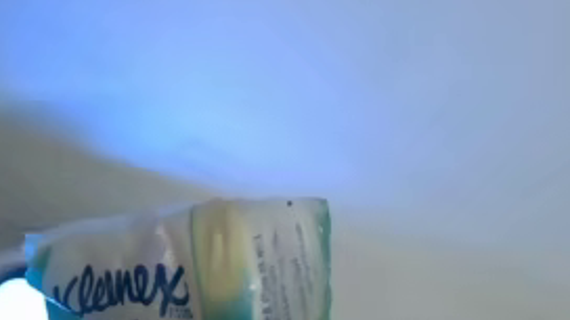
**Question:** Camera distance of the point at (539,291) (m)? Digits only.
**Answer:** 0.274

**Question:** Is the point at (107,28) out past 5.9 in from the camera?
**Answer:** Yes

